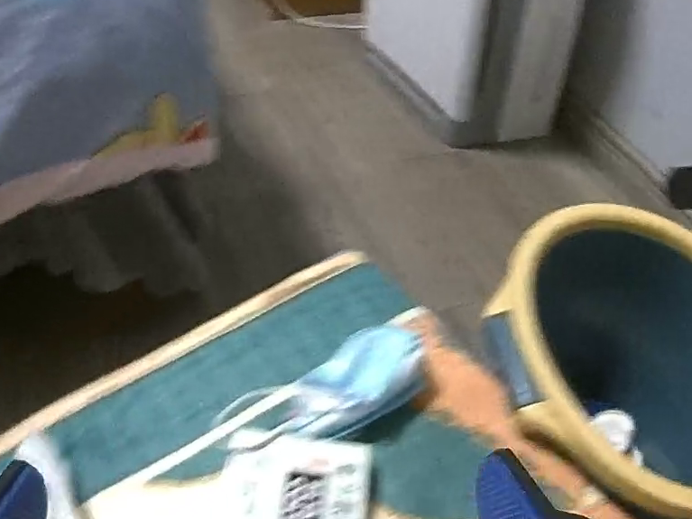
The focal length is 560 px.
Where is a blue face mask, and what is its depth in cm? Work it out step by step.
Location: (375, 371)
Edge pixels: (320, 364), (357, 431)
Apparent span = √((357 - 320)² + (431 - 364)²) = 77 px
Real span ≈ 4.1 cm
Depth = focal length · real span / apparent span = 560 · 4.1 / 77 = 29.8 cm
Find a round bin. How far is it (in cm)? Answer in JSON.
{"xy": [621, 310], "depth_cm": 43.2}
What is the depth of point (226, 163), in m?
0.862
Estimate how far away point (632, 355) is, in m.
0.450
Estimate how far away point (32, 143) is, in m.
0.349
